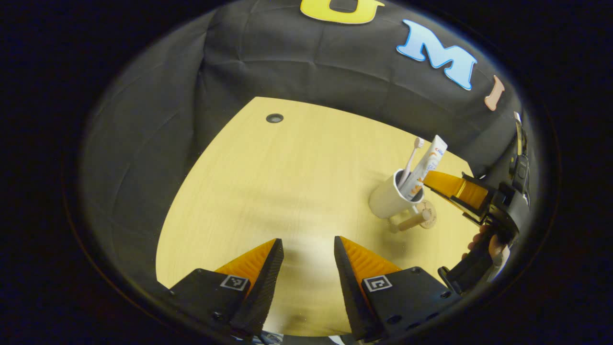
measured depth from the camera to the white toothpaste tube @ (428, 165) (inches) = 8.6
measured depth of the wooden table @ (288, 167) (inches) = 14.5
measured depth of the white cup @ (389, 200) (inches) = 10.8
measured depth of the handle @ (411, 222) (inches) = 10.0
